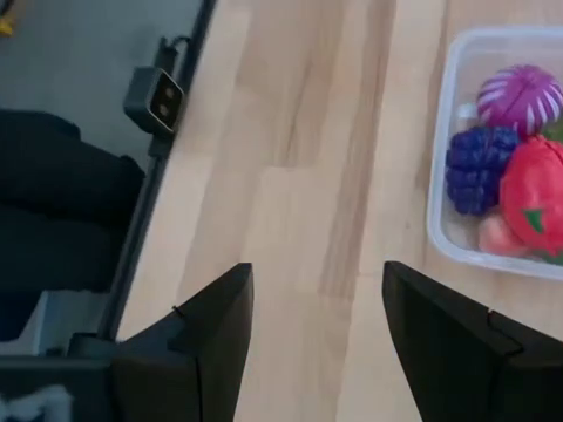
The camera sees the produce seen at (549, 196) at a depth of 21.3 cm.
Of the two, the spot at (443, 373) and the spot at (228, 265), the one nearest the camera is the spot at (443, 373).
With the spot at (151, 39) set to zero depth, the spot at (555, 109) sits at -129.1 cm.
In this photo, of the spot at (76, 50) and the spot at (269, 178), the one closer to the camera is the spot at (269, 178).
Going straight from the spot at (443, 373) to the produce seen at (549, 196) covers 18.9 cm.
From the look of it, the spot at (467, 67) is 28.9 cm from the camera.
